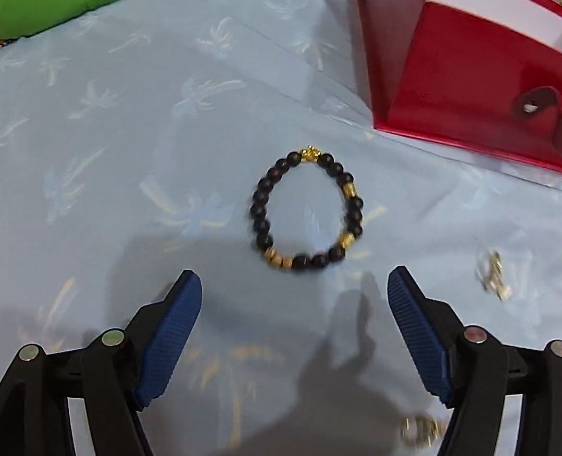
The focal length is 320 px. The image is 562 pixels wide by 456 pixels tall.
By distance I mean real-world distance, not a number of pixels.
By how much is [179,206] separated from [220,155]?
39 millimetres

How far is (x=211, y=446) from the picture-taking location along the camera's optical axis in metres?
0.102

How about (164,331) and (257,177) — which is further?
(257,177)

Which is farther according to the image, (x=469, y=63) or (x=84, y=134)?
(x=84, y=134)

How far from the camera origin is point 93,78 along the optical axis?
206mm

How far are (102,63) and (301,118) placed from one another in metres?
0.185

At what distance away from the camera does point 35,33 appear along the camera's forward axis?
257 millimetres

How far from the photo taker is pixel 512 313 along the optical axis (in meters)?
0.132

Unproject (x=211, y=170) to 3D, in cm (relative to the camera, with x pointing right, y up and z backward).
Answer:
(-3.7, 3.0, -16.7)

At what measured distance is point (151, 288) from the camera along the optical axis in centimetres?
13.3

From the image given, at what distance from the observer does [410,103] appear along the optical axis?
0.173m

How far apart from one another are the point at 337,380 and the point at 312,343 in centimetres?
1.9

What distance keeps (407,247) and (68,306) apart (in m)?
0.166

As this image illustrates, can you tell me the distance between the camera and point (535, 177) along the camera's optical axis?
180mm

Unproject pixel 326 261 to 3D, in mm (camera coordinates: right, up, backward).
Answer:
(20, -15, -144)

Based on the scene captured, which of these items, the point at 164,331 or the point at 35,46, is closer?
the point at 164,331

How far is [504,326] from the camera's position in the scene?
12.9cm

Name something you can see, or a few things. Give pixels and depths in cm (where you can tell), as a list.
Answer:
- open red box (490, 67): 13.6 cm
- black bead bracelet (305, 211)
